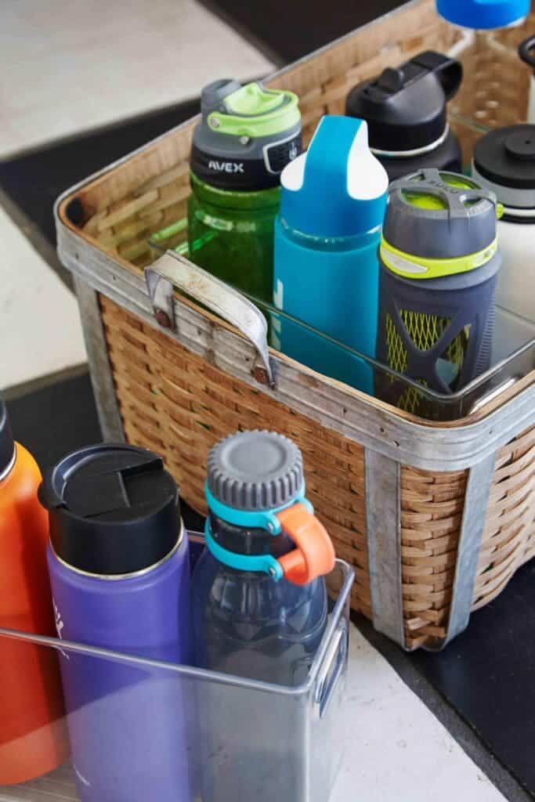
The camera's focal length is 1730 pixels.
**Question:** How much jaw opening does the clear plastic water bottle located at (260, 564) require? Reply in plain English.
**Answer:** Close to 0.078 m.

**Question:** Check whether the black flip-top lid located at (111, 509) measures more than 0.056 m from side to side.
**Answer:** Yes

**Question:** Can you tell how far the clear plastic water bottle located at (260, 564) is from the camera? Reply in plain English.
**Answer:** Estimated at 0.991 m.

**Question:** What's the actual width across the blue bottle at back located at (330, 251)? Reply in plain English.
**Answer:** I'd say 0.067 m.

